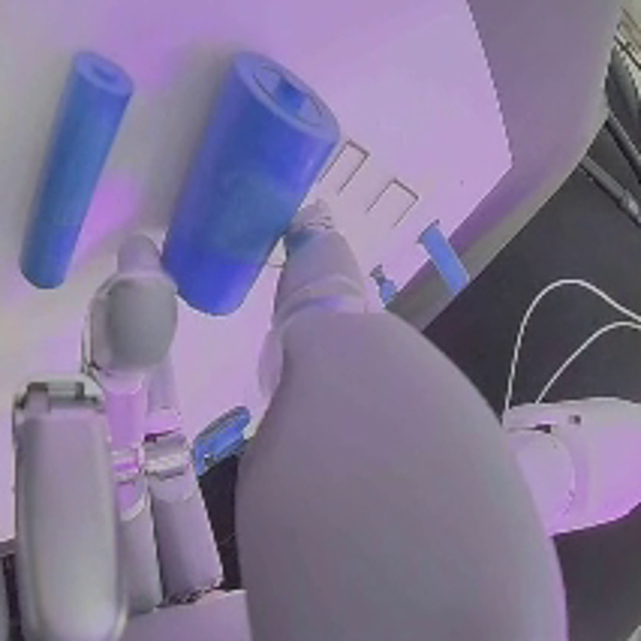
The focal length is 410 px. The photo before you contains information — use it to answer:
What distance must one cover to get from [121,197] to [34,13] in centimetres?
5.4

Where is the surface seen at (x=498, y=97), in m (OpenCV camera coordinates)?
(0.115, -0.111, 0.238)

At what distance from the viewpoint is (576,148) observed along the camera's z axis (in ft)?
1.82

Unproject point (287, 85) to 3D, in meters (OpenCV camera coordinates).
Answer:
(-0.007, -0.051, 0.104)

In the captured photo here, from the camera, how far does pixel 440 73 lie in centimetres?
17.7

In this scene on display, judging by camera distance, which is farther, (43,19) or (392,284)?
(392,284)

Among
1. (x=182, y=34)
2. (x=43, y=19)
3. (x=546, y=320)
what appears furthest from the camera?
(x=546, y=320)

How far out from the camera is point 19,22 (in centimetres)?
5.8

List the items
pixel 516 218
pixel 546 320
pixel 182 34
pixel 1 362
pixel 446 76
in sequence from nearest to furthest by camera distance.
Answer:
pixel 182 34
pixel 1 362
pixel 446 76
pixel 516 218
pixel 546 320

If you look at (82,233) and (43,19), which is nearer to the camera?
(43,19)

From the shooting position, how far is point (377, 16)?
126 mm

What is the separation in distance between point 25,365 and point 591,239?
34.21 inches

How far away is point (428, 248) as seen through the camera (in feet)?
0.96

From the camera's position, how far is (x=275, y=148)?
99 millimetres

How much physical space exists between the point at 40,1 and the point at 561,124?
47.4cm

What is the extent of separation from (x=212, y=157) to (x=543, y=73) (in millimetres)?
271

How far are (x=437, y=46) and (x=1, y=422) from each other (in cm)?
22.8

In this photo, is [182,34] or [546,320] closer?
[182,34]

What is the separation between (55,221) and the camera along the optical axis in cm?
8.1

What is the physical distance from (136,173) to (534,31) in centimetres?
22.9

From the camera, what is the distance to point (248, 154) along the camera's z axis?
99 millimetres

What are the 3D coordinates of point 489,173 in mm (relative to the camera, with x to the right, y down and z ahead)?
(145, -100, 331)

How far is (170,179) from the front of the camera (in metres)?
0.12
